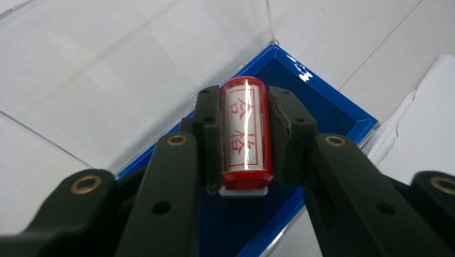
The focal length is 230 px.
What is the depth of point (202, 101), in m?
0.100
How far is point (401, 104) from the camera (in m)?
0.155
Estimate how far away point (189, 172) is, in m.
0.065
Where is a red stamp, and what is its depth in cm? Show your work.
Position in the image: (245, 133)
Edge pixels: (245, 195), (246, 76)
Span in pixels = sqrt((246 - 245)**2 + (195 - 76)**2) = 119 px
True span ~ 5.6 cm
Distance = focal length * true span / span in pixels = 230 * 5.6 / 119 = 10.8 cm
